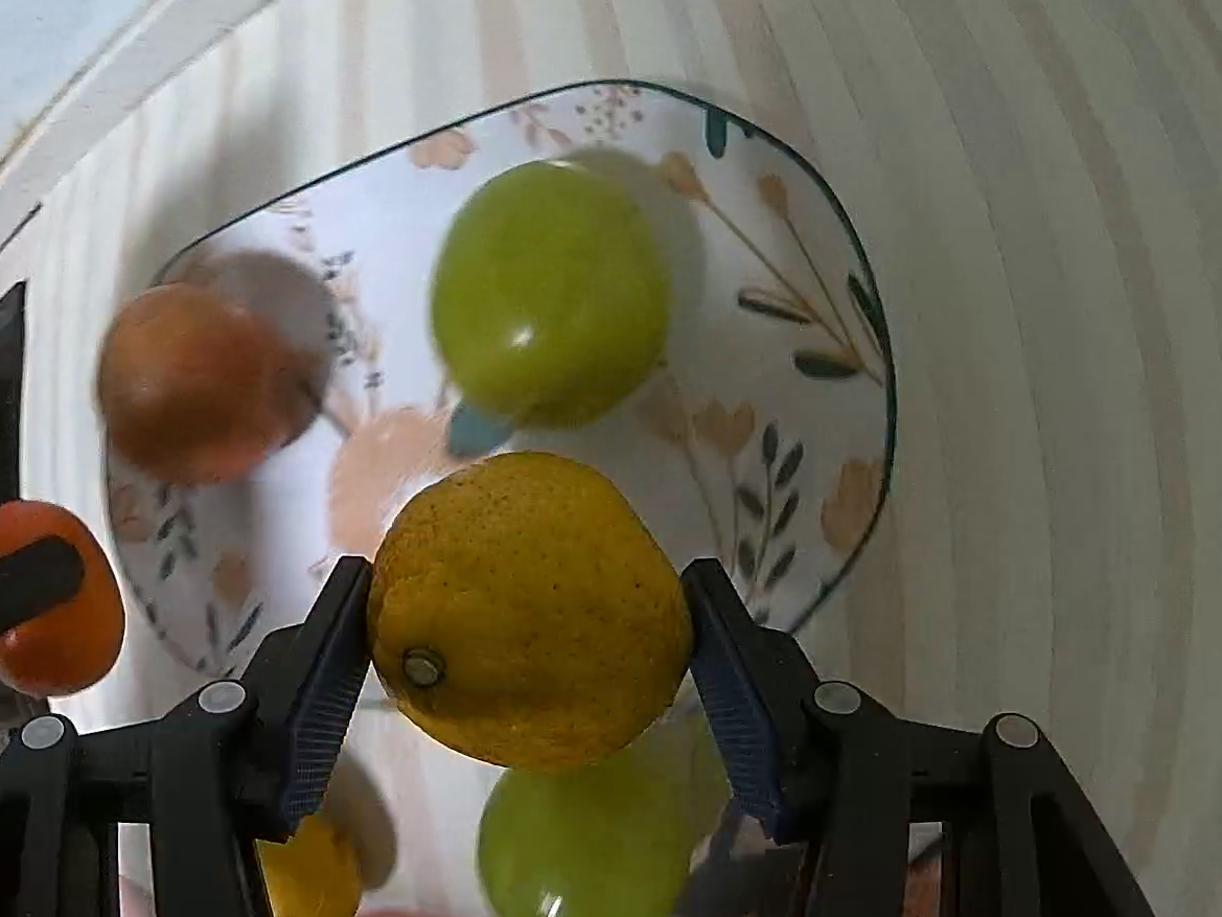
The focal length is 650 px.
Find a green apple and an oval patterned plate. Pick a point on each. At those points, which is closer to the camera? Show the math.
Green apple: at (551, 287), depth ≈ 12.4 cm
Oval patterned plate: at (754, 452), depth ≈ 14.8 cm
Depths: 12.4 < 14.8
Closer to the camera: green apple
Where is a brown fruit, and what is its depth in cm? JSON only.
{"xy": [191, 381], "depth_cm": 16.6}
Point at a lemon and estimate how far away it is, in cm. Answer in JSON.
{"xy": [528, 612], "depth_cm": 8.7}
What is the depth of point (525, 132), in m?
0.166
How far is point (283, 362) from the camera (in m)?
0.199
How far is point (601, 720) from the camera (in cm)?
8.7
